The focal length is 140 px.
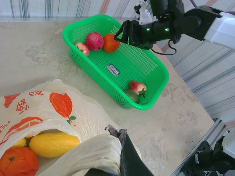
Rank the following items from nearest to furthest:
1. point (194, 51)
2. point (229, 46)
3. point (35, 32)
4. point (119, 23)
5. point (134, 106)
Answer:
point (229, 46) < point (134, 106) < point (35, 32) < point (119, 23) < point (194, 51)

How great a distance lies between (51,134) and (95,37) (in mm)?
360

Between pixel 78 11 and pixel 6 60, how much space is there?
382 mm

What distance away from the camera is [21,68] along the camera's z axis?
42.5 cm

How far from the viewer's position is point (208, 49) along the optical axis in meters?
0.685

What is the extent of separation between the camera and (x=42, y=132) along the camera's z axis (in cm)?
34.2

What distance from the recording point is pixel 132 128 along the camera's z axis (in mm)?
486

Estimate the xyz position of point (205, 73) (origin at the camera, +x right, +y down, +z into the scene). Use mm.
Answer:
(456, -69, 724)

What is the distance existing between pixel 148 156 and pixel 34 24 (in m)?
0.616

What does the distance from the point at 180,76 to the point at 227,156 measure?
1.594 ft

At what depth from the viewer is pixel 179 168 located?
48.8cm

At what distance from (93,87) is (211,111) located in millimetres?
646

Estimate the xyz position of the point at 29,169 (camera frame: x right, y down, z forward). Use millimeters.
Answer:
(-161, 154, 265)

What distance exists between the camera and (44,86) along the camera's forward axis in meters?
0.368

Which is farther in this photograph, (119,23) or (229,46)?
(119,23)

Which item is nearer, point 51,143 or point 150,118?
point 51,143

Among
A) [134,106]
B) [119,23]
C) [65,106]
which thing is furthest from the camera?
[119,23]

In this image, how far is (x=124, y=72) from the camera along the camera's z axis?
59.2 cm

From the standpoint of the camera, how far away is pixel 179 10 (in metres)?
0.333

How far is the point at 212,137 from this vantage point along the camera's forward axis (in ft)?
2.078

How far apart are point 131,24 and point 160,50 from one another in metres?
0.445

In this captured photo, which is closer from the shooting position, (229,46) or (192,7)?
(229,46)

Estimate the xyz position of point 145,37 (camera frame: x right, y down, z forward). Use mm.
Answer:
(86, -145, 414)
